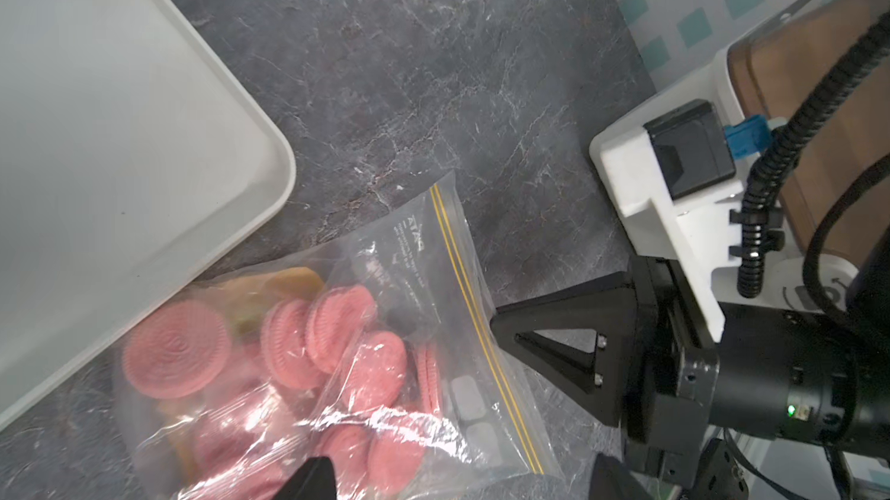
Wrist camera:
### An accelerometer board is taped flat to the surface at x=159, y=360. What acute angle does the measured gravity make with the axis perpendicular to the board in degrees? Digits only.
18

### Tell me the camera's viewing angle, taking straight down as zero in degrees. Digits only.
30

